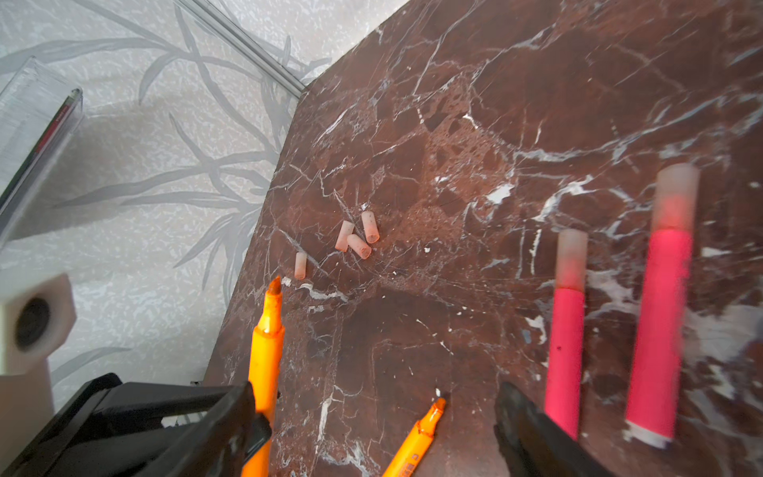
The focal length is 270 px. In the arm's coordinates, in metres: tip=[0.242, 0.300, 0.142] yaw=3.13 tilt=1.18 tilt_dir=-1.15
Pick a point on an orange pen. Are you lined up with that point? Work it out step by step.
Orange pen: pixel (417, 443)
Spot straight below the gripper: (510, 399)
Gap right in the image ≈ -0.068 m
Gap up in the image ≈ -0.025 m
Image right, in the arm's axes = (cos(yaw), sin(yaw)) = (cos(3.13), sin(3.13)) = (-1.000, 0.012)
Image up, in the arm's axes = (-sin(yaw), cos(yaw)) = (-0.012, -1.000)
Move = gap right × image right + gap up × image up = -0.068 × (-1.000, 0.012) + (-0.025) × (-0.012, -1.000) = (0.068, 0.024) m
Target = tip + move = (0.242, 0.300) + (0.068, 0.024) = (0.310, 0.324) m
Distance to move = √(0.068² + 0.024²) = 0.072 m
Lined up (within 0.02 m)? 0.072 ≥ 0.02, so no
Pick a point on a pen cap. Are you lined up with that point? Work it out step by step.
Pen cap: pixel (676, 177)
Spot straight below the gripper: (510, 399)
Gap right in the image ≈ 0.117 m
Gap up in the image ≈ 0.095 m
Image right, in the arm's axes = (cos(yaw), sin(yaw)) = (cos(3.13), sin(3.13)) = (-1.000, 0.012)
Image up, in the arm's axes = (-sin(yaw), cos(yaw)) = (-0.012, -1.000)
Move = gap right × image right + gap up × image up = 0.117 × (-1.000, 0.012) + 0.095 × (-0.012, -1.000) = (-0.118, -0.094) m
Target = tip + move = (0.242, 0.300) + (-0.118, -0.094) = (0.124, 0.206) m
Distance to move = √((-0.118)² + (-0.094)²) = 0.151 m
Lined up (within 0.02 m)? 0.151 ≥ 0.02, so no
